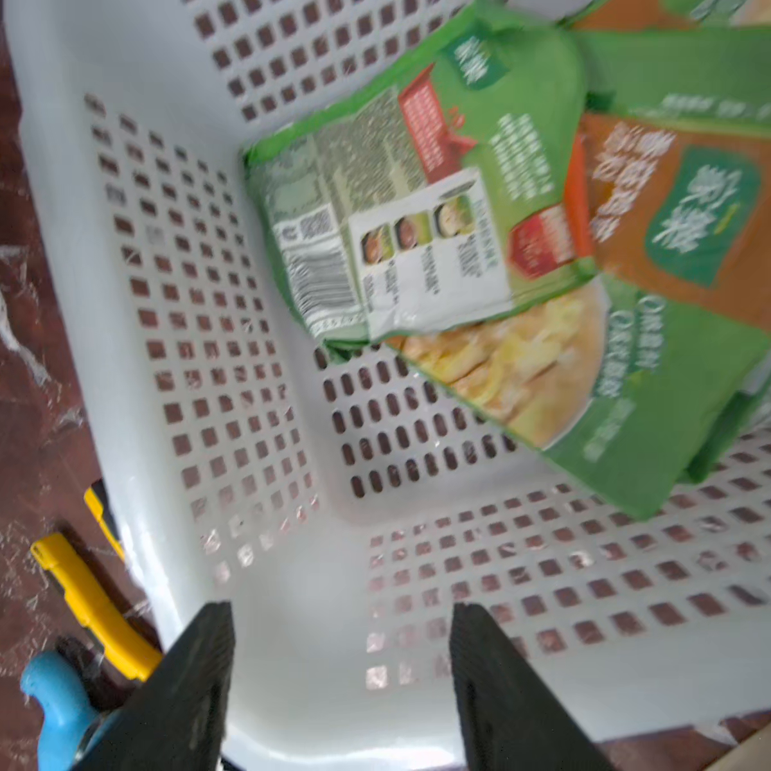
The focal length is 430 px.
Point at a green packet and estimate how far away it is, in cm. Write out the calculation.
Location: (407, 191)
Edge pixels: (267, 225), (575, 134)
Size in pixels = sqrt((575 - 267)^2 + (225 - 134)^2) = 321 px
Physical size ≈ 13.5 cm
Depth = focal length * physical size / size in pixels = 430 * 13.5 / 321 = 18.1 cm
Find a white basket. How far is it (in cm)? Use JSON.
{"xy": [313, 491], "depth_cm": 20.7}
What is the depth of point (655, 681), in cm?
10.8
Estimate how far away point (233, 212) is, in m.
0.210
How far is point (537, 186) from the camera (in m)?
0.171
